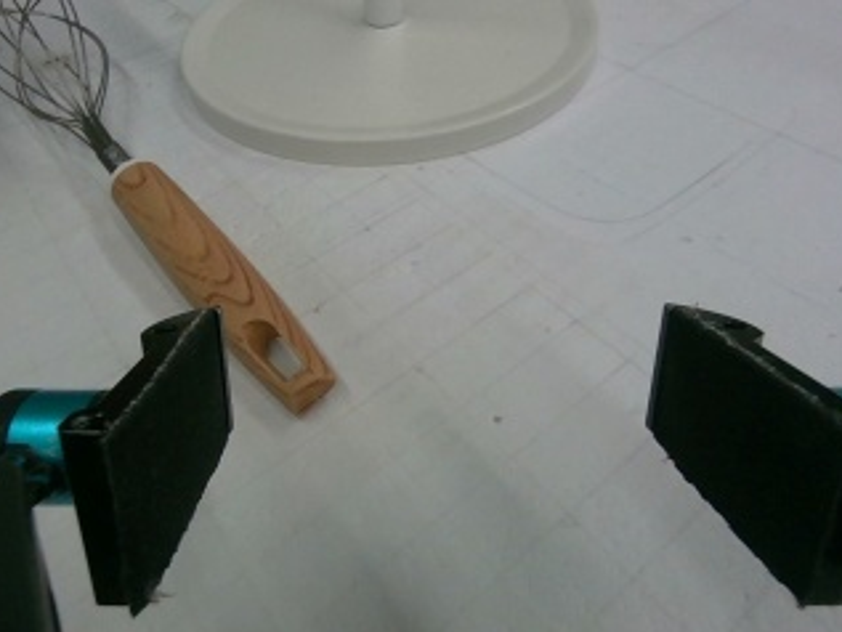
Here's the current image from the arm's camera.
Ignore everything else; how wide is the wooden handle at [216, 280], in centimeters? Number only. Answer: 2.0
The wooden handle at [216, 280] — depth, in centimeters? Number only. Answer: 17.7
